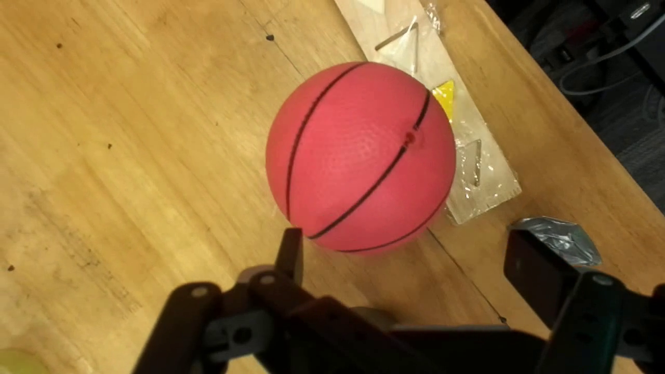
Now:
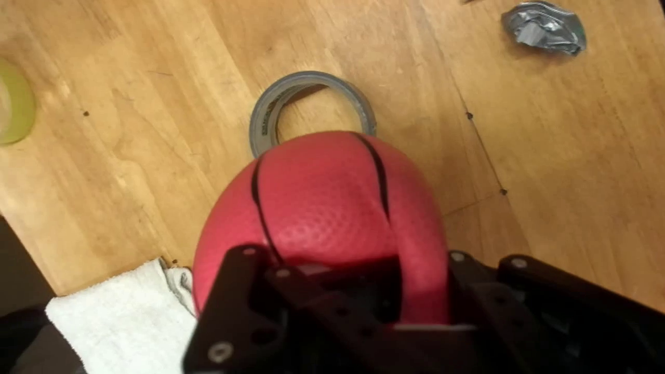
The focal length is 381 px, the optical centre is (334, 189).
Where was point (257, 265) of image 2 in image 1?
on the gripper
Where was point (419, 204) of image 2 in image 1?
moved
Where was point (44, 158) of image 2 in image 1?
out of view
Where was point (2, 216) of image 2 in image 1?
out of view
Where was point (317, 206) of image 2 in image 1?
moved
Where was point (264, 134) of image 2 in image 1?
out of view
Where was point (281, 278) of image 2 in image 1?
on the gripper
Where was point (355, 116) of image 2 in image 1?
hidden
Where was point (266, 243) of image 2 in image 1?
moved
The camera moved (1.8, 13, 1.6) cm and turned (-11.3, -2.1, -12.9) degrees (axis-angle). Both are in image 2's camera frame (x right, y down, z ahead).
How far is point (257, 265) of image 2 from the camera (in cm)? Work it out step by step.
In image 1: it moves with the camera, so can't triangulate
Estimated depth ≈ 11.6 cm
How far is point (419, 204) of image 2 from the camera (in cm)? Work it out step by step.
In image 1: it moved, so can't triangulate
Estimated depth ≈ 13.6 cm
